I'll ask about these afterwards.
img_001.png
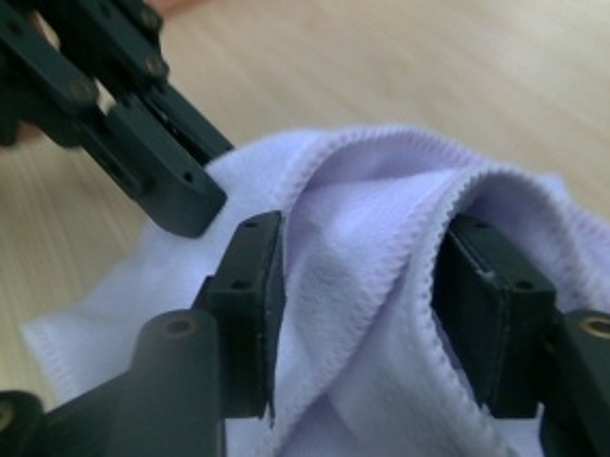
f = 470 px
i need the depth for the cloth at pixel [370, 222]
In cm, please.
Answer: Around 10.8cm
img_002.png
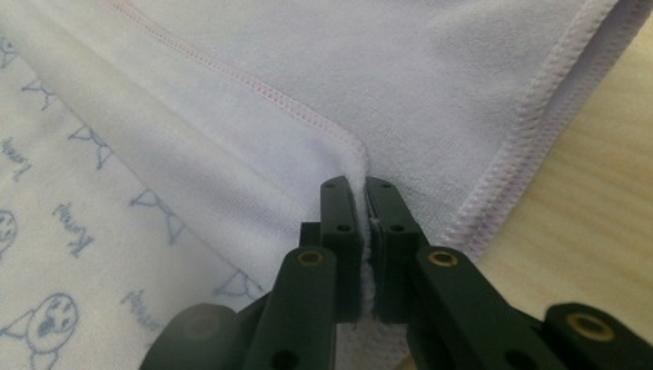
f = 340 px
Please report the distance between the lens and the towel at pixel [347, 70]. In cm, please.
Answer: Around 13.8cm
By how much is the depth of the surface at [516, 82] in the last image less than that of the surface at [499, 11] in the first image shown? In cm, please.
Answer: 17.0cm
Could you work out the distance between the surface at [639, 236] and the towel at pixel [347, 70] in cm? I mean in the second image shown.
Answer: Around 11.3cm
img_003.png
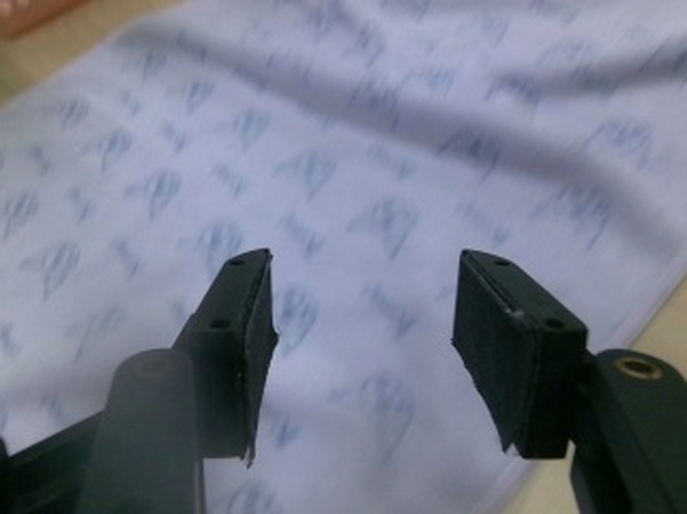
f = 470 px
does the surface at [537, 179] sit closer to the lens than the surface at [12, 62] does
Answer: Yes
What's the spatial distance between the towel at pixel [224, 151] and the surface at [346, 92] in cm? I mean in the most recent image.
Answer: Around 8.0cm
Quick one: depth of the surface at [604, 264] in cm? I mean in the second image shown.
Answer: Around 9.9cm
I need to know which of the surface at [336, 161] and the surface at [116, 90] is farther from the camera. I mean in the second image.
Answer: The surface at [116, 90]
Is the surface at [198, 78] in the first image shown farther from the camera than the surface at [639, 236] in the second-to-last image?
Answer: Yes
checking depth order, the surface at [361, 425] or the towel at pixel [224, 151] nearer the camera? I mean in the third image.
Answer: The surface at [361, 425]
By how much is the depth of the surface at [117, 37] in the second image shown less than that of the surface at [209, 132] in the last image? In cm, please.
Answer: 8.0cm
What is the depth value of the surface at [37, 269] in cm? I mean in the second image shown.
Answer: Around 13.0cm
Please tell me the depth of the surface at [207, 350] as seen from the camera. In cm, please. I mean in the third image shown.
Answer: Around 7.0cm
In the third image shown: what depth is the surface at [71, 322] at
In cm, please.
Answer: Around 20.5cm
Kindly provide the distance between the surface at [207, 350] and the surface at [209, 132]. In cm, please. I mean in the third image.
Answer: Around 22.3cm
